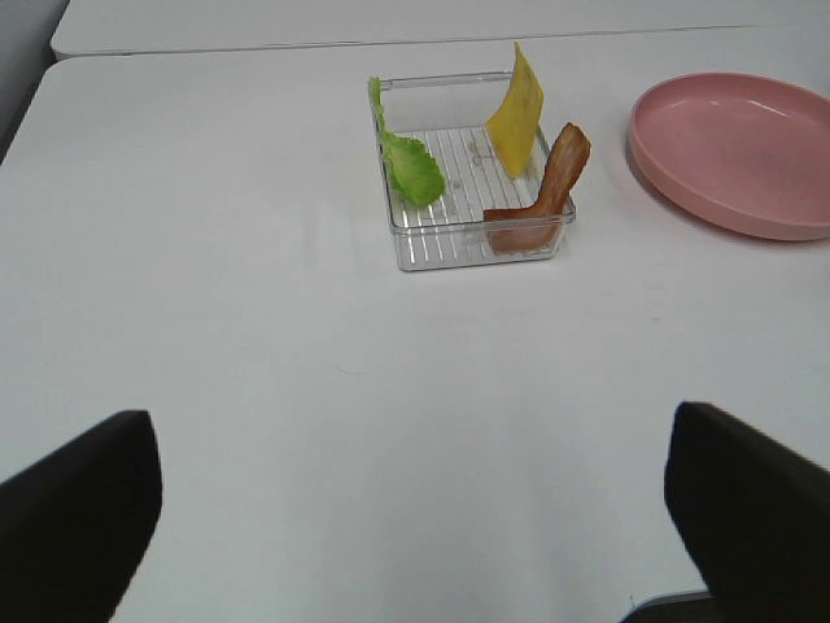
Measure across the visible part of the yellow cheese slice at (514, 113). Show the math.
True span ≈ 8.6 cm
Opposite edges: (502, 164), (527, 60)
Span in pixels = √((527 − 502)² + (164 − 60)²) = 107 px
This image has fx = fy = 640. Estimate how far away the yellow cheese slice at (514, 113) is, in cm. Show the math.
Distance from the camera = focal length × true span / span in pixels = 640 × 8.6 / 107 = 51.4 cm
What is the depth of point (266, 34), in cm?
70.1
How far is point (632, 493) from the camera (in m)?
0.369
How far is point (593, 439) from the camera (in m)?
0.391
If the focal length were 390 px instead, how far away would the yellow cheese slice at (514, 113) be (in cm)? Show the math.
Distance from the camera = focal length × true span / span in pixels = 390 × 8.6 / 107 = 31.3 cm
